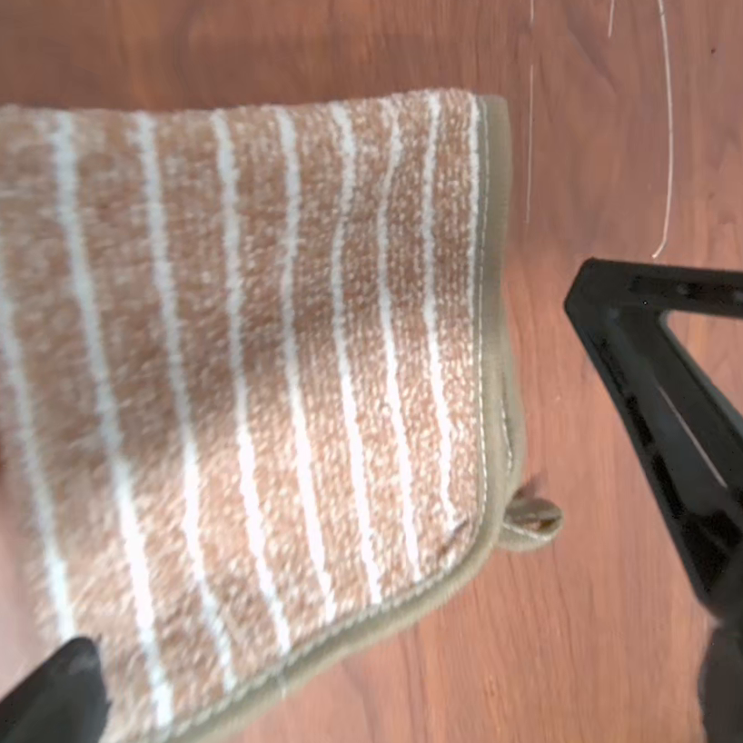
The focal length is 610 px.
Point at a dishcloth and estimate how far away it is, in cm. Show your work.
Location: (228, 358)
Edge pixels: (218, 109), (296, 687)
Apparent size = √((296 - 218)² + (687 - 109)²) = 583 px
True size ≈ 13.8 cm
Depth = focal length × true size / apparent size = 610 × 13.8 / 583 = 14.4 cm
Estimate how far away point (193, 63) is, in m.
0.14
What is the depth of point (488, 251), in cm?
19.0
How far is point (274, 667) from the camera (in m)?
0.16
